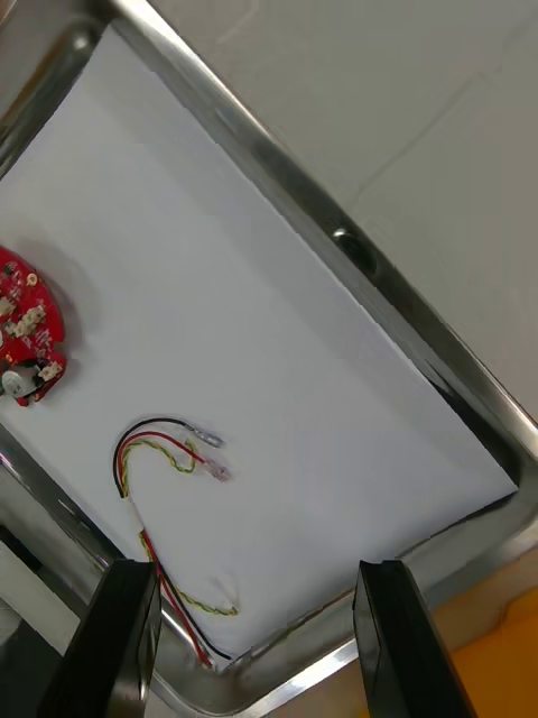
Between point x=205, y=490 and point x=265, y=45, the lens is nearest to point x=265, y=45.
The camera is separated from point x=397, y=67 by 0.199 metres.
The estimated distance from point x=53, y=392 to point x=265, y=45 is 0.215 metres.
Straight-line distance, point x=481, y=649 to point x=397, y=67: 0.304 metres.
